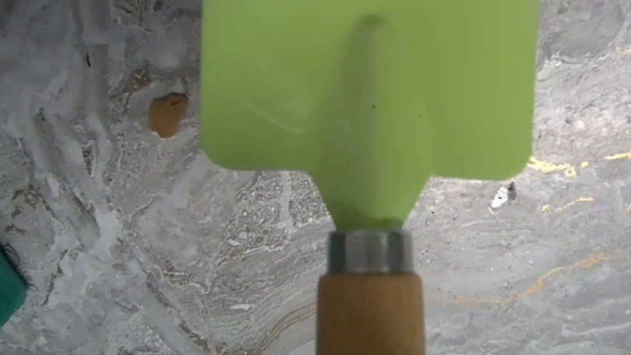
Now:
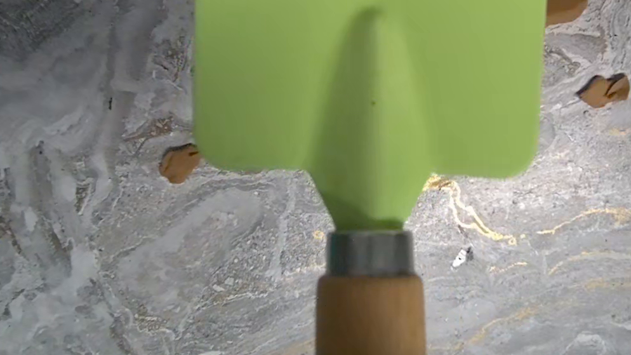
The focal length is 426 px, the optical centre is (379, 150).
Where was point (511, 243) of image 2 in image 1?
[568, 174]
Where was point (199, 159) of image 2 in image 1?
[184, 109]
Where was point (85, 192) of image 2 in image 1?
[90, 154]
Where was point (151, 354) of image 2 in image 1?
[187, 307]
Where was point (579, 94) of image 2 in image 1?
out of view
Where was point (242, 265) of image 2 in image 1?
[252, 218]
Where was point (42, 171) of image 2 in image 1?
[49, 137]
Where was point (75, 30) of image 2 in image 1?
out of view
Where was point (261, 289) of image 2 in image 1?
[276, 242]
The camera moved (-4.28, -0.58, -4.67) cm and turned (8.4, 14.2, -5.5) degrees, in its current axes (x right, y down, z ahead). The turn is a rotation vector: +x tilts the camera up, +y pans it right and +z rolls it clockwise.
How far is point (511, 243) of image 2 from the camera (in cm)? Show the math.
Match in image 1: (568, 174)
Lens distortion: small
With the camera's turn undone = (568, 174) rotated by (-8.4, -14.2, 5.5) degrees = (449, 246)
Disparity in x = 449 - 511 = -62 px
Pixels from centre = 449 - 379 = 70 px
Depth = (focal length × move right - pixels from centre × move ahead) / disparity = (426 × (-4.28) - 70 × (-4.67)) / (-62) = (-1823.28 - (-326.9)) / (-62) = -1496.38 / (-62) = 24.1 cm
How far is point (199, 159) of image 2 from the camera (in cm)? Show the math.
Match in image 1: (184, 109)
Lens distortion: small
With the camera's turn undone = (184, 109) rotated by (-8.4, -14.2, 5.5) degrees = (42, 143)
Disparity in x = 42 - 199 = -157 px
Pixels from centre = 42 - 379 = -337 px
Depth = (focal length × move right - pixels from centre × move ahead) / disparity = (426 × (-4.28) - (-337) × (-4.67)) / (-157) = (-1823.28 - 1573.79) / (-157) = -3397.07 / (-157) = 21.6 cm
